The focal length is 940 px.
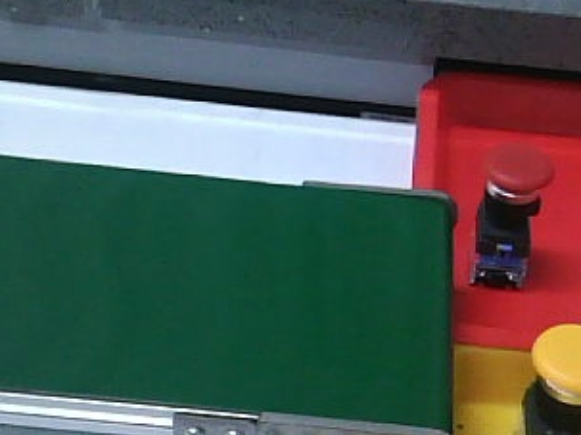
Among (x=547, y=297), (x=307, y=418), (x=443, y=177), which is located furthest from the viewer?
(x=443, y=177)

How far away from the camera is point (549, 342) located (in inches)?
15.36

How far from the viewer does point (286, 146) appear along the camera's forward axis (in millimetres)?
632

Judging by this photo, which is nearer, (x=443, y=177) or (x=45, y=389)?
(x=45, y=389)

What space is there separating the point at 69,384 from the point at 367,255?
0.146 m

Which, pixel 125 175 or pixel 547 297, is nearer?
pixel 125 175

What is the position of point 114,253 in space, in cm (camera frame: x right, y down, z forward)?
(-8.0, 1.7, 43.9)

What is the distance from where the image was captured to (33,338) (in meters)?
0.397

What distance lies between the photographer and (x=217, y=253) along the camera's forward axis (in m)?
0.441

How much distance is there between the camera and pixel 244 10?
2.017 ft

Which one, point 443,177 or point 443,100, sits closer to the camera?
point 443,177

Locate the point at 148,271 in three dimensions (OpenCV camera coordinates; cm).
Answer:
(-6.4, 2.4, 43.1)

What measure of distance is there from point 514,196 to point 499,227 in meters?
0.024

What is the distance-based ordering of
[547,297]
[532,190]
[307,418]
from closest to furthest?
[307,418] < [532,190] < [547,297]

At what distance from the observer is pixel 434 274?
432mm

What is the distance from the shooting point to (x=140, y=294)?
420 millimetres

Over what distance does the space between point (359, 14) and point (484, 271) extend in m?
0.190

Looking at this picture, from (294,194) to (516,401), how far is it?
0.497ft

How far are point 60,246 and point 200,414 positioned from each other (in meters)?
0.119

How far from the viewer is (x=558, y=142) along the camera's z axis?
63.5cm

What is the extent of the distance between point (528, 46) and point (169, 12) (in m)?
0.229

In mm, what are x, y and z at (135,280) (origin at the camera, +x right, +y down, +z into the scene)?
(-69, 28, 426)

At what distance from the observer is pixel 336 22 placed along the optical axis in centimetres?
60.9
